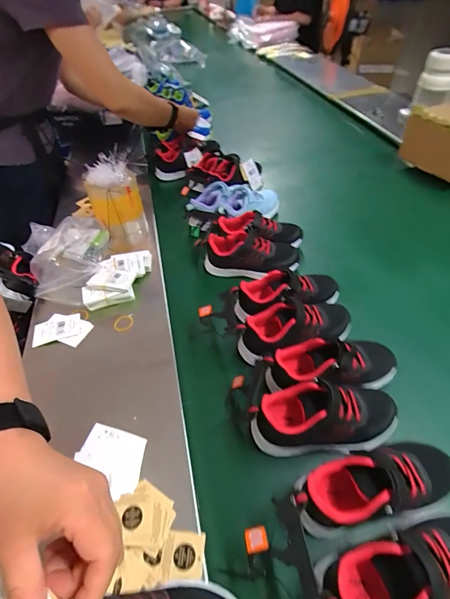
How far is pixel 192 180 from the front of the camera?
0.93 m

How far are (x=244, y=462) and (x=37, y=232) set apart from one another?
64.1 cm

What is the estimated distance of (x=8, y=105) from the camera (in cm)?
72.8

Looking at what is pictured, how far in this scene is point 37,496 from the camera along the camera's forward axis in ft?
0.68

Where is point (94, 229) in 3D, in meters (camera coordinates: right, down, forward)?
(-0.288, -0.154, 0.742)

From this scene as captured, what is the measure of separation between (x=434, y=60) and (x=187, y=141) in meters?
0.68

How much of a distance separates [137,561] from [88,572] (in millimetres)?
195

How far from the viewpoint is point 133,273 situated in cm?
65.1

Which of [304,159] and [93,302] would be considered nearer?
[93,302]

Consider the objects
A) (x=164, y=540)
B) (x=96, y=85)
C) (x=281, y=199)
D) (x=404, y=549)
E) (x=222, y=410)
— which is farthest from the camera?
(x=281, y=199)

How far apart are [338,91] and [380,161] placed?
71.4 centimetres

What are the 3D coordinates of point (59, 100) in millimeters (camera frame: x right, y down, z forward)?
(-529, -637, 1074)

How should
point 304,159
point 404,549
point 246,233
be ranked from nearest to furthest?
point 404,549, point 246,233, point 304,159

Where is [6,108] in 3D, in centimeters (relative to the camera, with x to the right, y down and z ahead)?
(-47.4, -41.5, 73.1)

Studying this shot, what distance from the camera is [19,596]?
186 mm

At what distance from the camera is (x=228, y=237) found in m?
0.70

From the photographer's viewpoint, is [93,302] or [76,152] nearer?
[93,302]

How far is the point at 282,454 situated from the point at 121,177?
0.61 metres

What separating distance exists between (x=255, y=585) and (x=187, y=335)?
342 millimetres

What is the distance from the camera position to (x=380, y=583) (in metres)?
0.32

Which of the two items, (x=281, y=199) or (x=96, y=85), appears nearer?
(x=96, y=85)

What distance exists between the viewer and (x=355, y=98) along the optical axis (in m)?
1.34

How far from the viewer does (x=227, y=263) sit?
667 millimetres
